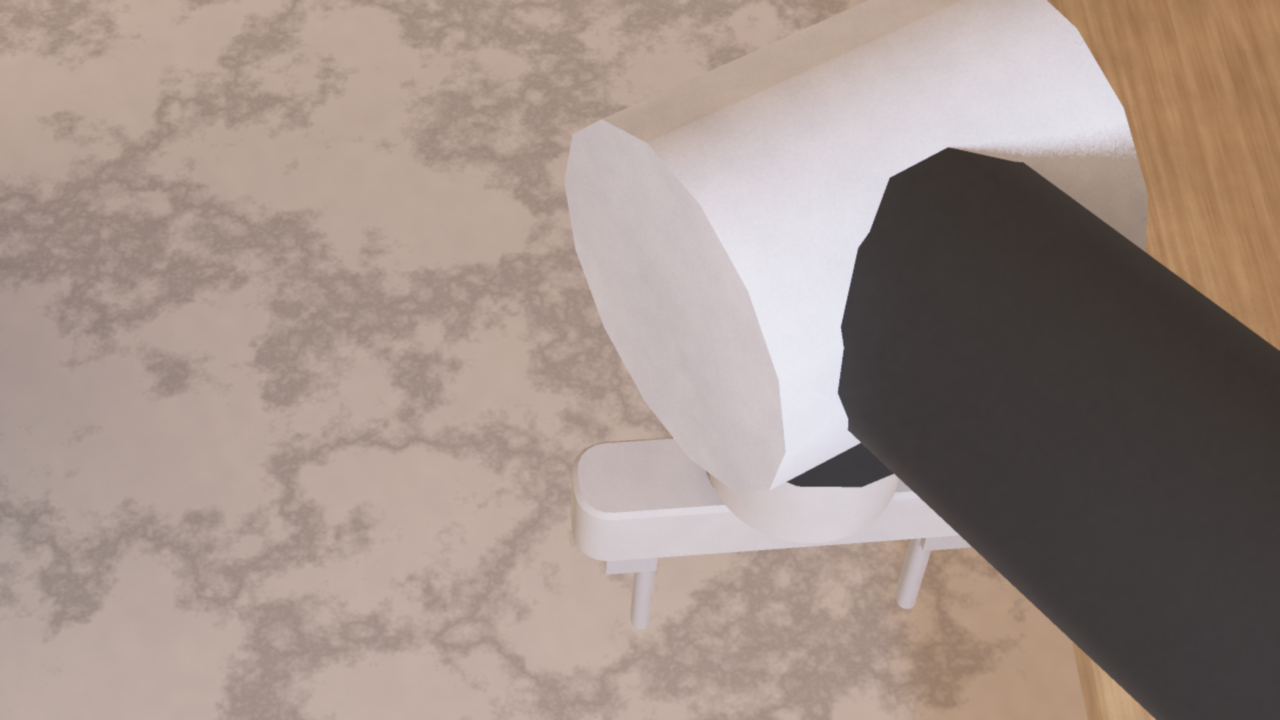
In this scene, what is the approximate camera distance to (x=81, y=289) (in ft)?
6.380

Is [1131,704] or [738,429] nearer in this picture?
[738,429]

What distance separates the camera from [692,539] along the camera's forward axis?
0.713 meters

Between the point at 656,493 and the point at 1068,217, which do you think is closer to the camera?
the point at 1068,217

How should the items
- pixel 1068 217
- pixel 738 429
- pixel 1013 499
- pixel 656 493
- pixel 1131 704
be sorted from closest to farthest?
pixel 1013 499 < pixel 1068 217 < pixel 738 429 < pixel 656 493 < pixel 1131 704

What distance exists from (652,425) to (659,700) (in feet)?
0.841

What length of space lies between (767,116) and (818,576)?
1225 mm

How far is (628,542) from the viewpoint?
710mm

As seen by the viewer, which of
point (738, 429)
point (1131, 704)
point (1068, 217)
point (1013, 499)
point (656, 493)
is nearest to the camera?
point (1013, 499)

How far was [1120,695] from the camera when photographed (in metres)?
0.980

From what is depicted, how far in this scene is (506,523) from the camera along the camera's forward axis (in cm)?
179.4

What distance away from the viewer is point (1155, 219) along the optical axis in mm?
1152

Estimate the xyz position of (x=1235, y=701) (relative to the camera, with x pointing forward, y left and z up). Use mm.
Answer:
(463, -121, -69)

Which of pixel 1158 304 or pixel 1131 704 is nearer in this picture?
pixel 1158 304

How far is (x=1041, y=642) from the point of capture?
172.5cm

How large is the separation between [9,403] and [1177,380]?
1.513 metres

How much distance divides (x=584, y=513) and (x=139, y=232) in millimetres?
1361

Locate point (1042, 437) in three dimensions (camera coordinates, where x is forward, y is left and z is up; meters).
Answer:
(0.505, -0.089, -0.017)

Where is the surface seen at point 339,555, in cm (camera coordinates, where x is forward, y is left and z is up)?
(177.5, 23.4, -15.3)

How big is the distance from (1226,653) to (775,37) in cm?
171.5

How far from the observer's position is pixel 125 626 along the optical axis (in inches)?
68.27

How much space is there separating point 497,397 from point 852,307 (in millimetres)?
1331

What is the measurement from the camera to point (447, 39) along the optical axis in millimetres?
2138
